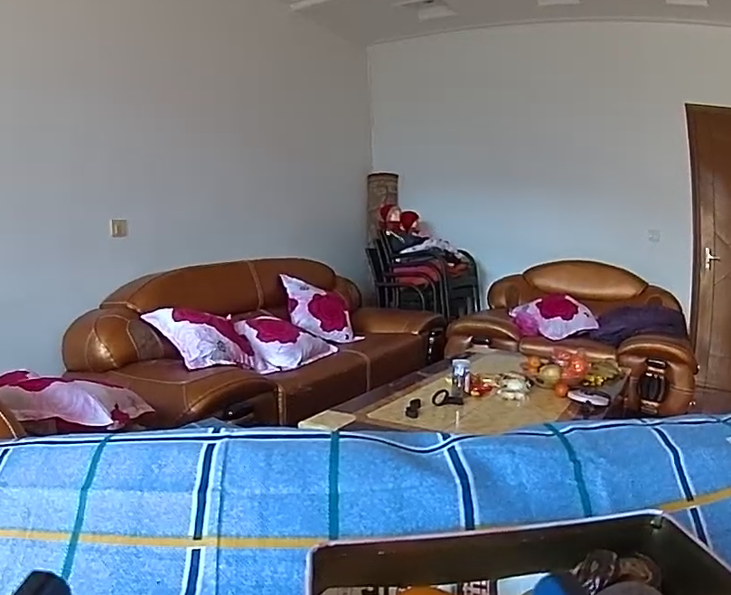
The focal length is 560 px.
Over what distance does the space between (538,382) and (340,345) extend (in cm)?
128.9

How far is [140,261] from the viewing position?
271.7 cm

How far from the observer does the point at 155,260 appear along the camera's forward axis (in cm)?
280.1

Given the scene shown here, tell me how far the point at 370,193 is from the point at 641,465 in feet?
14.69

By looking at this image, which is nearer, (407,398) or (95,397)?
(95,397)

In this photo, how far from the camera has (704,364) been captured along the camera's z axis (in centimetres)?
360.7

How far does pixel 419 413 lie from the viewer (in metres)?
1.62

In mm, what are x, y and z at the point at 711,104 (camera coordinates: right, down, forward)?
(2626, -1608, 3447)

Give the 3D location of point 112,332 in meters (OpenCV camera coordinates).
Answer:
(-1.094, 0.120, 2.232)

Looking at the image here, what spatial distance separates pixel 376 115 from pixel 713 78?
2860 millimetres

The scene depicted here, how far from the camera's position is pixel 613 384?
1.96 meters

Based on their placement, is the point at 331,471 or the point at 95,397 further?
the point at 95,397

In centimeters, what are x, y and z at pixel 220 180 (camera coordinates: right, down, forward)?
(-84.9, -72.9, 322.0)

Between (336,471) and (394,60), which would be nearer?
(336,471)

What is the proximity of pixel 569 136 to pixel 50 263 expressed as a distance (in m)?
3.63

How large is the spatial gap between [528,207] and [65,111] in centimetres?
324.1

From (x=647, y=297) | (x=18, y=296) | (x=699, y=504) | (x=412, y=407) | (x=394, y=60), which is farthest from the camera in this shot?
(x=394, y=60)

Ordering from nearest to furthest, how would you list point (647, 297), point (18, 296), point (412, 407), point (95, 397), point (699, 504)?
point (699, 504)
point (95, 397)
point (412, 407)
point (18, 296)
point (647, 297)

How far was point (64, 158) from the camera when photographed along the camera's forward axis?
232.4cm

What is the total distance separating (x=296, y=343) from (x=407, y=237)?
1801 mm

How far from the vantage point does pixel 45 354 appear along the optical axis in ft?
7.30

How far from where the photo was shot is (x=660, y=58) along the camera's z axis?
3592mm

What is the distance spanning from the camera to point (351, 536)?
0.949ft
